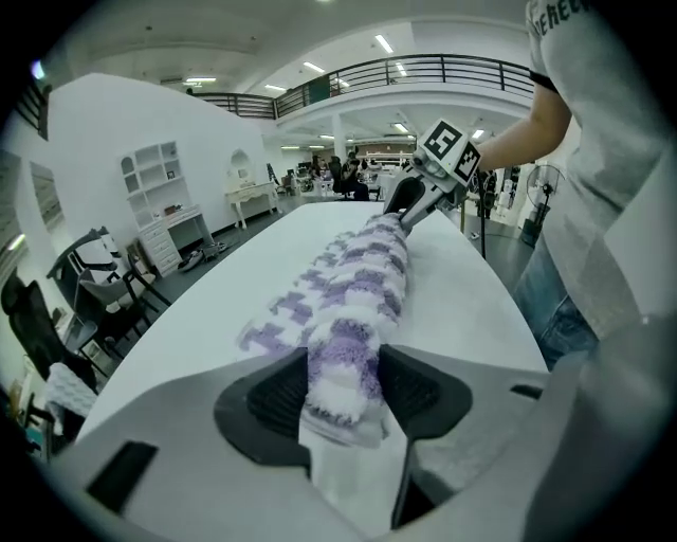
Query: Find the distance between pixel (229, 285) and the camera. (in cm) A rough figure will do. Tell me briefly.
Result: In camera coordinates, pixel (229, 285) has a depth of 25 cm.
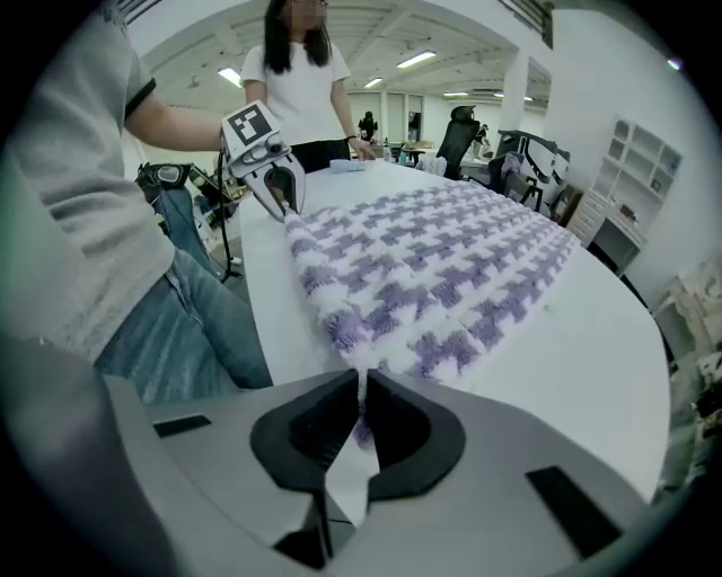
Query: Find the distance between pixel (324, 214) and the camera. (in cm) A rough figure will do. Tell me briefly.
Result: In camera coordinates, pixel (324, 214) has a depth of 31 cm.
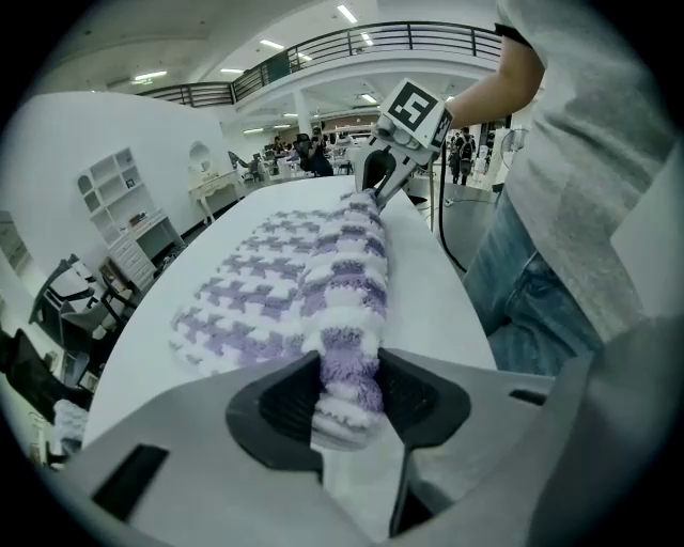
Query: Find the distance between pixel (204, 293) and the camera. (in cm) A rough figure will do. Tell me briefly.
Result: In camera coordinates, pixel (204, 293) has a depth of 20 cm.
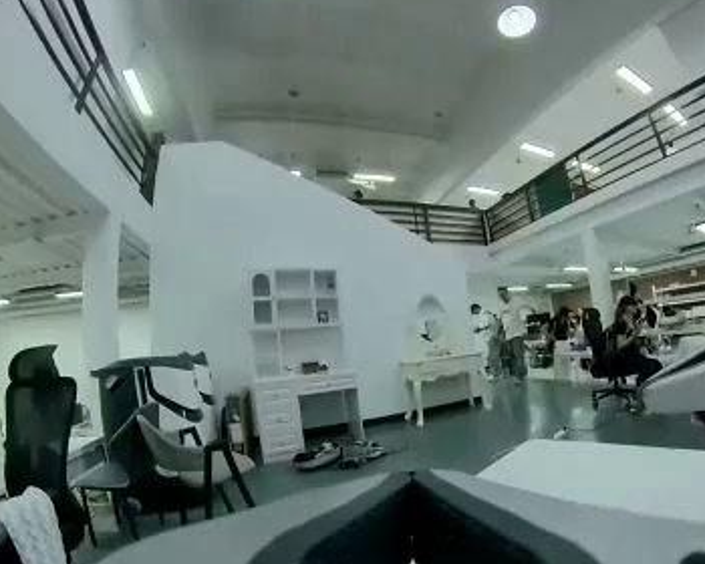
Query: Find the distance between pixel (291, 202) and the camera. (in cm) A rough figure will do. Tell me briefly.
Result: In camera coordinates, pixel (291, 202) has a depth of 374 cm.
